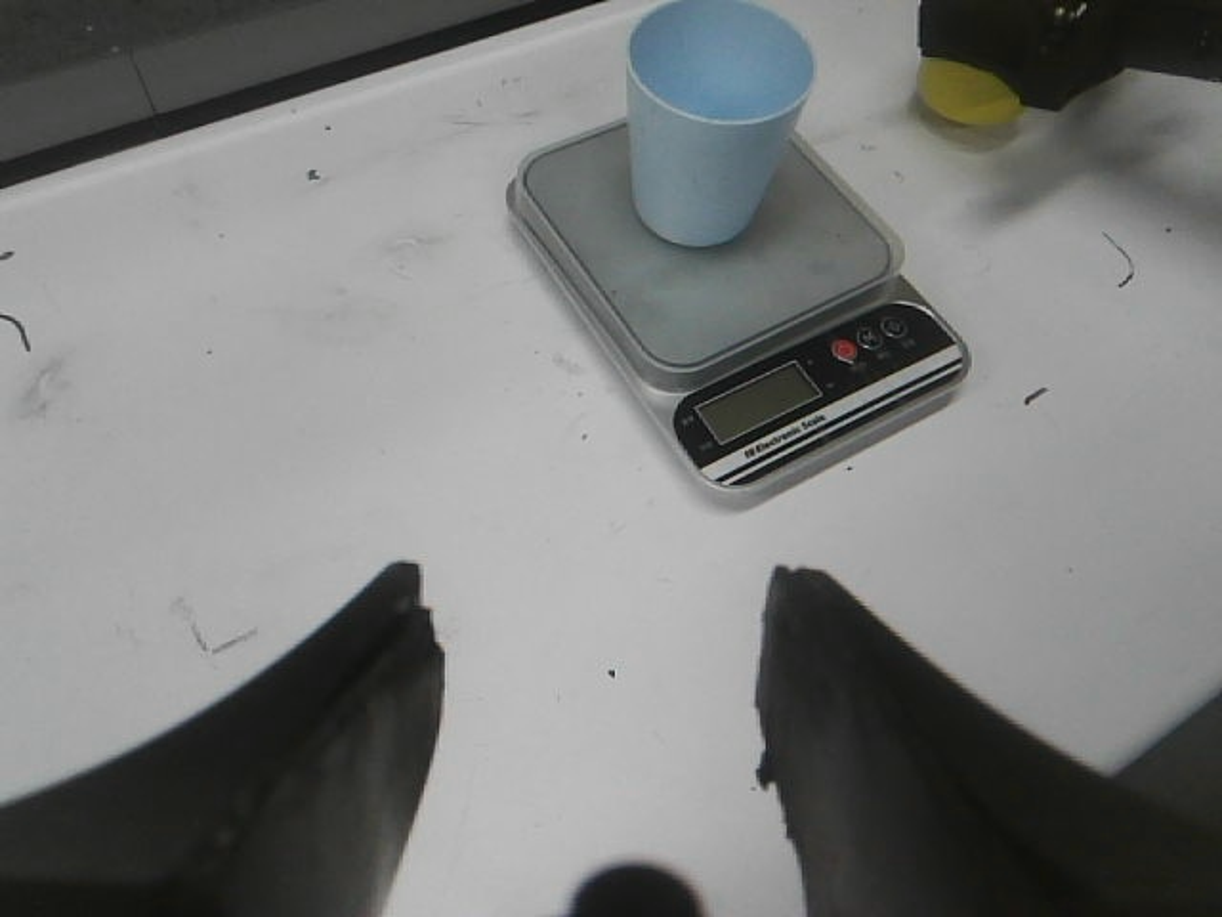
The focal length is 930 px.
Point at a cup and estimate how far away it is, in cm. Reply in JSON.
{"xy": [718, 67], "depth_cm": 40.9}
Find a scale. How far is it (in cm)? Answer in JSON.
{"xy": [778, 348], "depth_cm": 41.8}
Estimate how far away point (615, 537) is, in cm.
38.9
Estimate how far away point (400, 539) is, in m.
0.384
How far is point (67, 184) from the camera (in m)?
0.476
